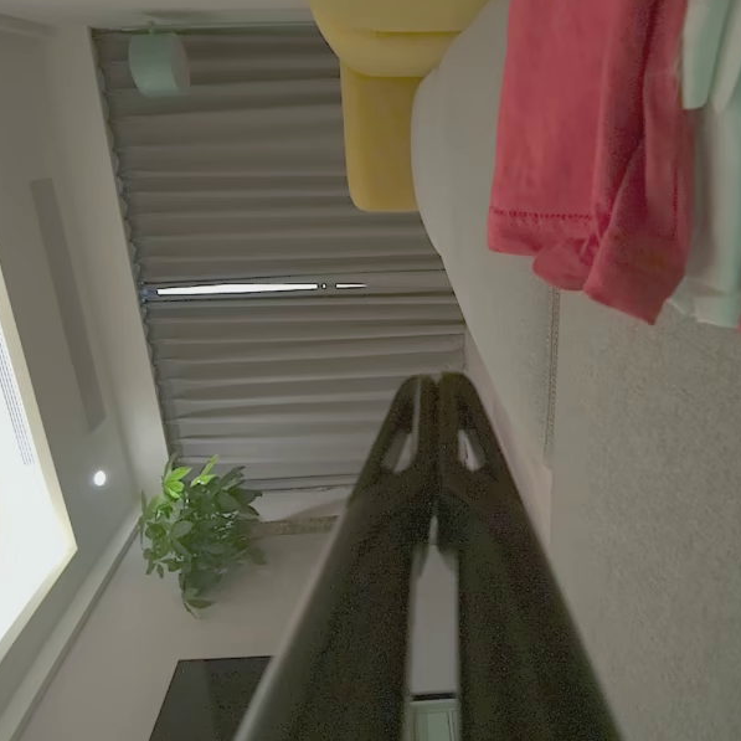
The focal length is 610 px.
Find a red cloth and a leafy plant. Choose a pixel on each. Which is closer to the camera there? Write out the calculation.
Red cloth: at (559, 113), depth ≈ 19.6 cm
Leafy plant: at (200, 516), depth ≈ 338.0 cm
Comparison: 19.6 < 338.0
Answer: red cloth
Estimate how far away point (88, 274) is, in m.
3.65
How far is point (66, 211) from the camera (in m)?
3.48
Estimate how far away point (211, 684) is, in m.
2.75
